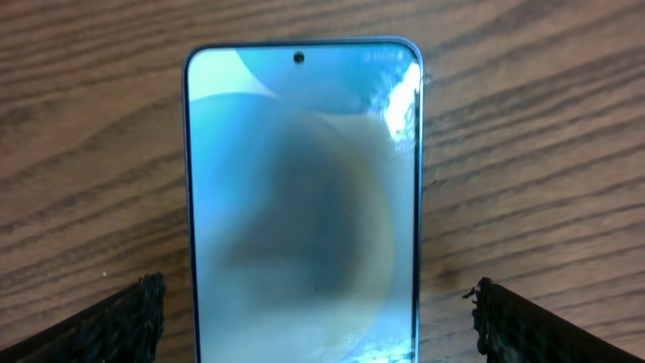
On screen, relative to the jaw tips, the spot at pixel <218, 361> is lower.
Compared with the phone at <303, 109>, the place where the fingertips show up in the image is lower.
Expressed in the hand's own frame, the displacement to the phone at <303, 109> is 1 cm to the left, 5 cm up and 3 cm forward.
